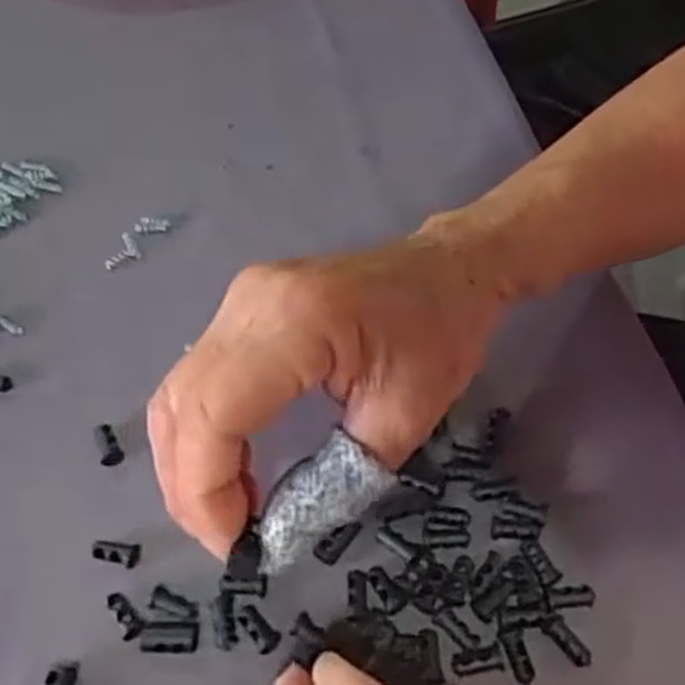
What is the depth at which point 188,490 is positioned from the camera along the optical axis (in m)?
0.240

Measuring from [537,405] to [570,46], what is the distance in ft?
1.292

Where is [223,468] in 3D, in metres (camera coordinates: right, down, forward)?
(-0.032, 0.034, 0.240)

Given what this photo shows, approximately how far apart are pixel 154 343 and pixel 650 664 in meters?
0.223

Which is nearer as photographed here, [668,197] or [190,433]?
[190,433]

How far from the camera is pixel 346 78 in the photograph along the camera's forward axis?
447 mm

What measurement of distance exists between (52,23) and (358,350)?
1.105 feet

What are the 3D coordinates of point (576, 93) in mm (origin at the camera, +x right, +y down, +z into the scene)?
(171, -182, 637)

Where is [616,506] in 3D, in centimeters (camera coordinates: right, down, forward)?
(10.0, 5.9, 32.1)

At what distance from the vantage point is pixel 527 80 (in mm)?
632

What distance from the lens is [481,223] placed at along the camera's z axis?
27.9cm

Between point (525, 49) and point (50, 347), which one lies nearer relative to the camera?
point (50, 347)

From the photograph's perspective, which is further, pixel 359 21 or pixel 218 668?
pixel 359 21

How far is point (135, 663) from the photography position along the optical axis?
11.85 inches

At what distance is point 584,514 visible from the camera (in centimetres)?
32.0

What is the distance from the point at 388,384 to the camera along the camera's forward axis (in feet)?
0.821

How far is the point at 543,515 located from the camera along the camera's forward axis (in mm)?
317

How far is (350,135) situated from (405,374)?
20.4 cm

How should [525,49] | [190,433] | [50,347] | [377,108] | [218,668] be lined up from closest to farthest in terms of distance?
[190,433], [218,668], [50,347], [377,108], [525,49]

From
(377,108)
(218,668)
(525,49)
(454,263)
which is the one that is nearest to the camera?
(454,263)

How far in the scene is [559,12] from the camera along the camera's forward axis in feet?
2.283

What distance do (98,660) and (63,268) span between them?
17.3 centimetres

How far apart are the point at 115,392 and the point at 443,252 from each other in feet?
0.522
